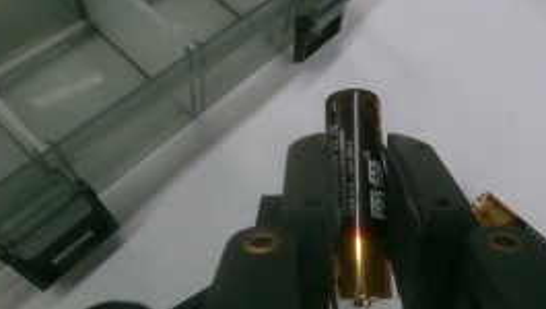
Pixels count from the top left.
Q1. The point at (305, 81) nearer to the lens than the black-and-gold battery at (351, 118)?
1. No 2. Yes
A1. 1

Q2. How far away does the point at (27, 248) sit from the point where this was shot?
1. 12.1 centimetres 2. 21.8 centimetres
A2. 1

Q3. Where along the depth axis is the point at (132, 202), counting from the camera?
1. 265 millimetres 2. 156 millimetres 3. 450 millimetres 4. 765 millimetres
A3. 2

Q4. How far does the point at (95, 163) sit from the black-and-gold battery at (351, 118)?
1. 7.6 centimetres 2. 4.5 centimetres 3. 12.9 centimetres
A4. 1

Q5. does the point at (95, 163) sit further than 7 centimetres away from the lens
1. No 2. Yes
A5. 2

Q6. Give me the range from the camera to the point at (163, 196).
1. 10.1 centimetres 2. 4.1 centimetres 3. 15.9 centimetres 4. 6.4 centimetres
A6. 3

